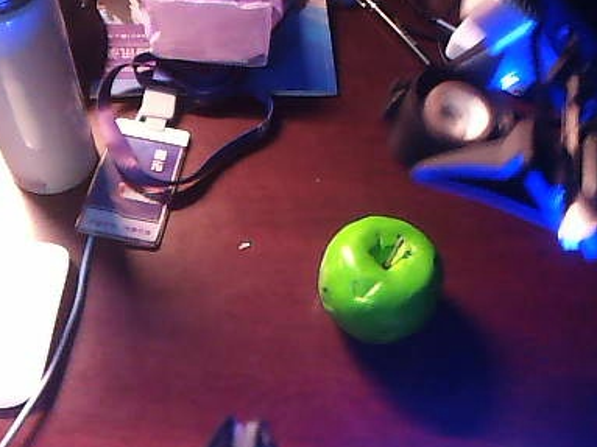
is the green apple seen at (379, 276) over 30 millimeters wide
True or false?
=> true
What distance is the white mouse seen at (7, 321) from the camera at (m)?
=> 0.463
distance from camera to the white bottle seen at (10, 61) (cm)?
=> 42.1
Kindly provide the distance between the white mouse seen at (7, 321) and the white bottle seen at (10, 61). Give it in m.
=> 0.171
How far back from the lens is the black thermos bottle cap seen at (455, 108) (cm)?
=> 39.2
